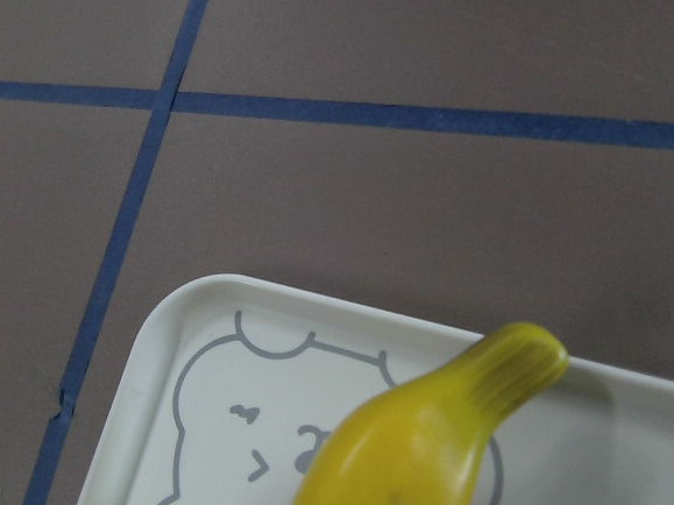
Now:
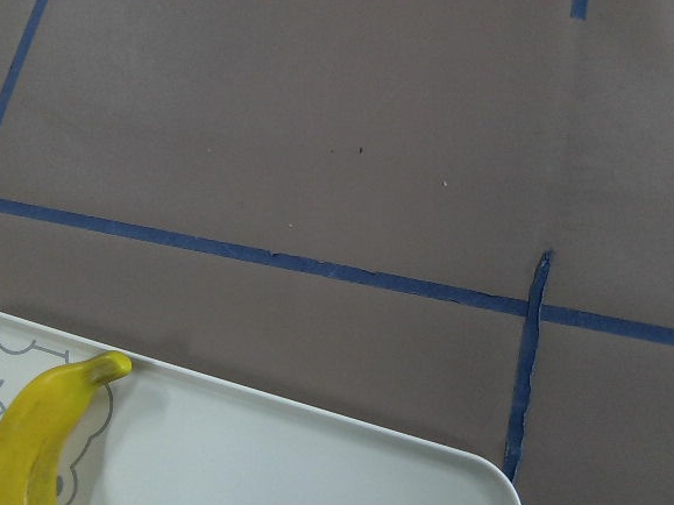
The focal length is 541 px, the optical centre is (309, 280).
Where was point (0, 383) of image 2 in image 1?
[253, 414]
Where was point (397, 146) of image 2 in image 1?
out of view
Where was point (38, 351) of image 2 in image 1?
[323, 353]
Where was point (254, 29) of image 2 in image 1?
out of view
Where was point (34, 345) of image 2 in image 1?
[313, 340]
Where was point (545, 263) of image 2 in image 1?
out of view
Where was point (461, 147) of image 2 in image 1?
out of view
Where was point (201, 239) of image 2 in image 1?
[646, 117]
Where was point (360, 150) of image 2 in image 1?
out of view
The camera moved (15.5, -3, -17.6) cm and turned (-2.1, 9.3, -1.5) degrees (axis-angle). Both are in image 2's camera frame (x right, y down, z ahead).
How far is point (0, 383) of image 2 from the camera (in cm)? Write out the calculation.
In image 1: (253, 414)
Lens distortion: small
Corrected for the turn = (253, 414) rotated by (2.1, -9.3, 1.5) degrees = (159, 394)
Disparity in x = 159 - 0 = 159 px
Pixels from centre = 159 - 309 = -150 px
Depth = (focal length * move right - pixels from centre * move ahead) / disparity = (541 * 15.5 - (-150) * (-17.6)) / 159 = (8385.5 - 2640) / 159 = 5745.5 / 159 = 36.1 cm
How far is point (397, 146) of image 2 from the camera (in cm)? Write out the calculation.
In image 1: out of view, so can't triangulate
Depth by eye ≈ 36.4 cm
